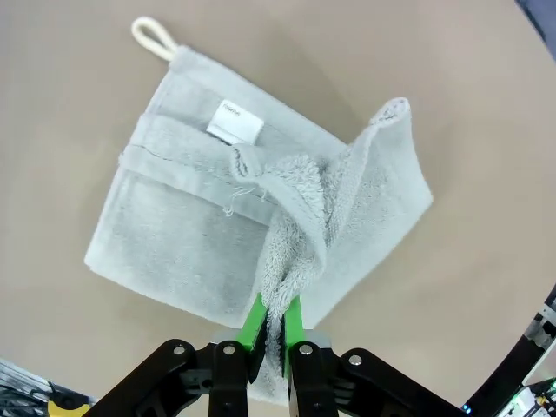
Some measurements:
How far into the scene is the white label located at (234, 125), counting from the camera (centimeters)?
20.0 cm
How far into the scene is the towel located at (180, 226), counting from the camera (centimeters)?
21.8 cm
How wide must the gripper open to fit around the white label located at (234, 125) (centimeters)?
3.2 cm
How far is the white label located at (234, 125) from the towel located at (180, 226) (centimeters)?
8.1 cm
